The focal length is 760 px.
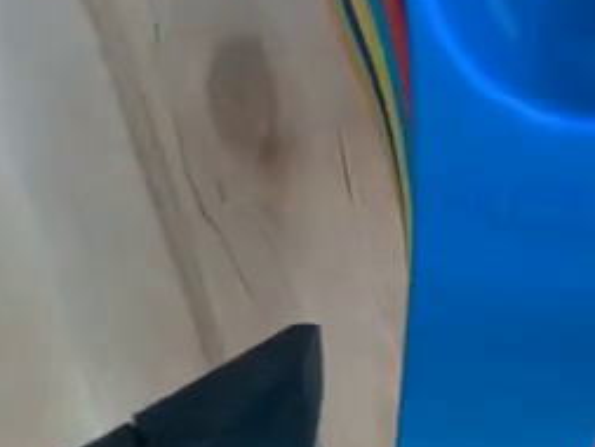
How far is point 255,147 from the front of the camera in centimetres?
19.0

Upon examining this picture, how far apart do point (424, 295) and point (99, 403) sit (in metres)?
0.128

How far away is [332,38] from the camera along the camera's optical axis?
0.180 metres

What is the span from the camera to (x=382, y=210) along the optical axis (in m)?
0.184

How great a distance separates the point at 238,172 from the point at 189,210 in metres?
0.016

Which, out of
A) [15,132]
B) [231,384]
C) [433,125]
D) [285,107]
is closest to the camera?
[231,384]

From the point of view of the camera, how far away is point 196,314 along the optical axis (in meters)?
0.203

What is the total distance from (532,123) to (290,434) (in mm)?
52

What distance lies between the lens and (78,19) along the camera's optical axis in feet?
0.645

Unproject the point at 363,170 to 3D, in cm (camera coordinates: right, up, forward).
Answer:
(1.6, 1.3, 18.4)

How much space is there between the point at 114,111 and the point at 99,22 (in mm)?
21

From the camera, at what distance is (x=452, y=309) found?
113mm

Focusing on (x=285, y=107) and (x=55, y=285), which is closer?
(x=285, y=107)

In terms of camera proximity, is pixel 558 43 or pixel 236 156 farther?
pixel 236 156

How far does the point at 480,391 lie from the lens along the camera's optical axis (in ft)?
0.384

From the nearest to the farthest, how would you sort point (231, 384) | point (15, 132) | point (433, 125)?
point (231, 384) → point (433, 125) → point (15, 132)

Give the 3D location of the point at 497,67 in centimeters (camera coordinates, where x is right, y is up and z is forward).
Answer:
(2.8, 2.2, 10.4)

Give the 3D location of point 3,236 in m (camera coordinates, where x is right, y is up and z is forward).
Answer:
(-0.073, -0.003, 0.213)

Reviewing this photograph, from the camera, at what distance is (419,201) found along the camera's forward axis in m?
0.109

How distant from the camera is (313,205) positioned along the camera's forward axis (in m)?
0.189

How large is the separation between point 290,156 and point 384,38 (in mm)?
80

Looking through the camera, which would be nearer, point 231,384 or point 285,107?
point 231,384

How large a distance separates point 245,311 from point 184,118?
0.163ft
